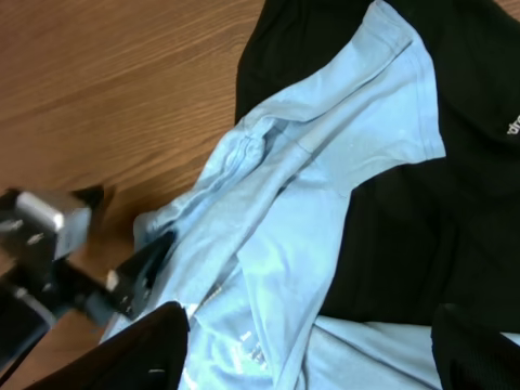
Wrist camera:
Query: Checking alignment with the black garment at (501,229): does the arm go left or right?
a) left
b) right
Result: b)
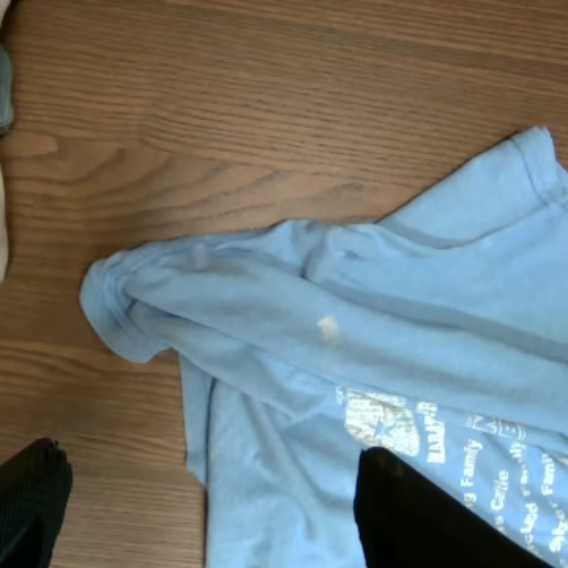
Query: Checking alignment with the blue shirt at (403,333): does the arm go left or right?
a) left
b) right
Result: b)
